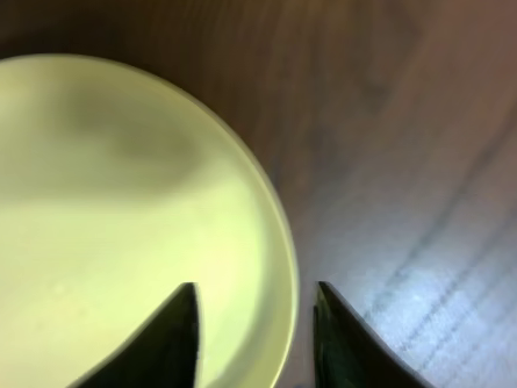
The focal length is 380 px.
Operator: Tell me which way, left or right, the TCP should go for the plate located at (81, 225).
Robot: left
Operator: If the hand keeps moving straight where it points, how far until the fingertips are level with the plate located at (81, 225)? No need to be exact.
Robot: 7 centimeters
